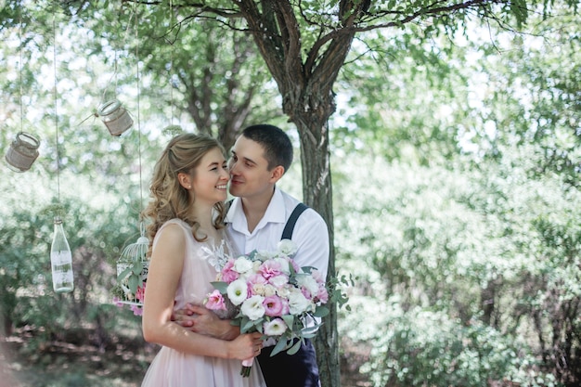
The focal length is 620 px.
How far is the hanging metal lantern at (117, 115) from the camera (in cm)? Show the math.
Endpoints: (105, 102), (125, 131)
Actual span ≈ 20.0 cm
Apparent span = √((125 − 105)² + (131 − 102)²) = 35 px
Depth = focal length × actual span ÷ apparent span = 620 × 20.0 ÷ 35 = 354.3 cm
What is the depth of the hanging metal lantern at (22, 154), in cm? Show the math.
Endpoints: (33, 136), (12, 170)
Actual span ≈ 22.8 cm
Apparent span = √((33 − 12)² + (170 − 136)²) = 40 px
Depth = focal length × actual span ÷ apparent span = 620 × 22.8 ÷ 40 = 353.4 cm
